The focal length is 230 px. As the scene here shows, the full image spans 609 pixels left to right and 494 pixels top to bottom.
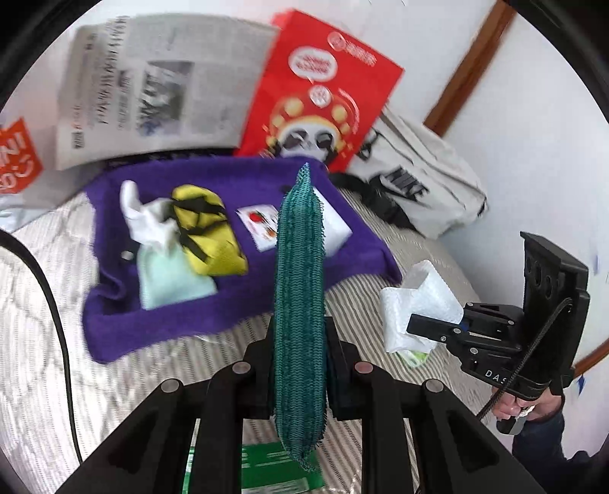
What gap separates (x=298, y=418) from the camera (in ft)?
0.226

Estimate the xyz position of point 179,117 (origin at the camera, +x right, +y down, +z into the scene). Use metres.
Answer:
(-0.158, -0.190, 0.230)

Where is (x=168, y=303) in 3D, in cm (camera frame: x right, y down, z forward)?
(-10.7, 3.2, 16.6)

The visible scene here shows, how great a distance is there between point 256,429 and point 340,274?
18.6cm

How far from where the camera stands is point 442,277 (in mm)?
411

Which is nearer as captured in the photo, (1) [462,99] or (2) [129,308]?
(2) [129,308]

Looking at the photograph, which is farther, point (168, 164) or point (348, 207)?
point (348, 207)

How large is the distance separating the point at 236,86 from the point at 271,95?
55mm

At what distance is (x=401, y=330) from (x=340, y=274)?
0.340ft

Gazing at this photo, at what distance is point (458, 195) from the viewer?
39.7cm

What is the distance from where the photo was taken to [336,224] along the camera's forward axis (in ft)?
0.872

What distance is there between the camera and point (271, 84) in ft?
0.828

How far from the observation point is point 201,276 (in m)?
0.192

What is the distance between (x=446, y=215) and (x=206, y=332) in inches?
19.03

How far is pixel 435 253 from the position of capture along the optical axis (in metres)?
0.456

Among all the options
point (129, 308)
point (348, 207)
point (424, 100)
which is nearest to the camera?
point (129, 308)

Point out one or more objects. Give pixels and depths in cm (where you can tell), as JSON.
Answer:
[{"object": "pale mint pouch", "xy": [167, 274], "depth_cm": 16.6}, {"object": "green knitted cloth", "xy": [300, 288]}, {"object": "yellow bag", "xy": [209, 231], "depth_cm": 21.1}]

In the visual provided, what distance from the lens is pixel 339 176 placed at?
0.433 m
